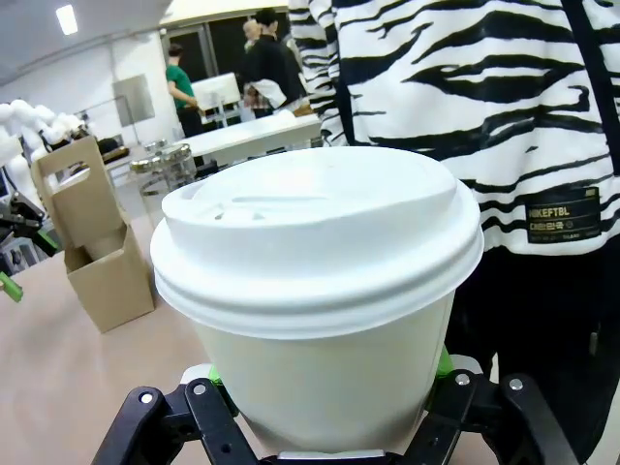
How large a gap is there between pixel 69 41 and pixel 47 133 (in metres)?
3.85

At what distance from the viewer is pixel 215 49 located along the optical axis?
5.76 meters

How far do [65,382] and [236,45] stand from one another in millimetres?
6930

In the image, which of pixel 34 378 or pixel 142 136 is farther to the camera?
pixel 142 136

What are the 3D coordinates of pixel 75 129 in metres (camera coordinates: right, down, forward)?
(-1.402, -0.663, 1.709)

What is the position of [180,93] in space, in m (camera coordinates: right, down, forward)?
(-1.516, -1.724, 3.717)

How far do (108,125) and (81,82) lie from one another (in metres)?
0.94

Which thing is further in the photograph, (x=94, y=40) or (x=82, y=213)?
(x=94, y=40)

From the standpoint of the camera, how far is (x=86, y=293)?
35.7 cm

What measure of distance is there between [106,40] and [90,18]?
60.87 inches

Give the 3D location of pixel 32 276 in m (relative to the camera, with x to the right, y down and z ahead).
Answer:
(-0.588, 0.077, 0.582)

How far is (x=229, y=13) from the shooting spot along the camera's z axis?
555.8cm

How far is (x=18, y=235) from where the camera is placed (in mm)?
354

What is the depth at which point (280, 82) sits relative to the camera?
272.9 centimetres

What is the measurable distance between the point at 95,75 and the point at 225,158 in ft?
17.40

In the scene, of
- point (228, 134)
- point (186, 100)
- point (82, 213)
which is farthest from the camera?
point (186, 100)

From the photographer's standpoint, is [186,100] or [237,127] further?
[186,100]

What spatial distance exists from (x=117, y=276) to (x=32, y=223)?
0.16 m

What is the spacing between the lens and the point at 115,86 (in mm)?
5074

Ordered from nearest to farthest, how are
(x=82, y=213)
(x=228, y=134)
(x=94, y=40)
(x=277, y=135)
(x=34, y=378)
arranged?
1. (x=34, y=378)
2. (x=82, y=213)
3. (x=277, y=135)
4. (x=228, y=134)
5. (x=94, y=40)

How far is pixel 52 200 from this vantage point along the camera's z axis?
14.22 inches

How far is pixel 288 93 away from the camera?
2.78 meters

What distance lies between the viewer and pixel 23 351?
1.189 ft
